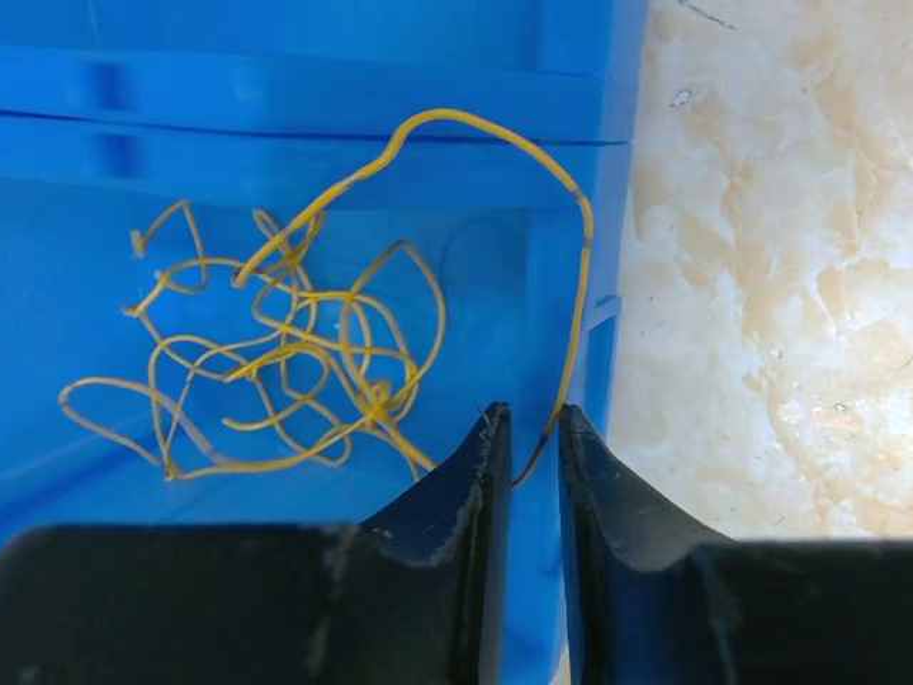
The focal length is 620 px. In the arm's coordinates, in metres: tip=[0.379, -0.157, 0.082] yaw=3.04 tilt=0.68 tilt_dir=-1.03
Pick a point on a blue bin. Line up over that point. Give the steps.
Blue bin: pixel (6, 477)
Going straight down, the gripper lands at: (542, 415)
Gap right in the picture ≈ -0.212 m
Gap up in the picture ≈ -0.060 m
Picture right, in the arm's axes = (cos(yaw), sin(yaw)) = (cos(3.04), sin(3.04)) = (-0.995, 0.101)
Picture up, in the arm's axes = (-sin(yaw), cos(yaw)) = (-0.101, -0.995)
Move = gap right × picture right + gap up × picture up = -0.212 × (-0.995, 0.101) + (-0.060) × (-0.101, -0.995) = (0.217, 0.038) m
Target = tip + move = (0.379, -0.157) + (0.217, 0.038) = (0.596, -0.119) m
Length of the move = √(0.217² + 0.038²) = 0.220 m
Lined up before moving (within 0.02 m)? 0.220 ≥ 0.02, so no
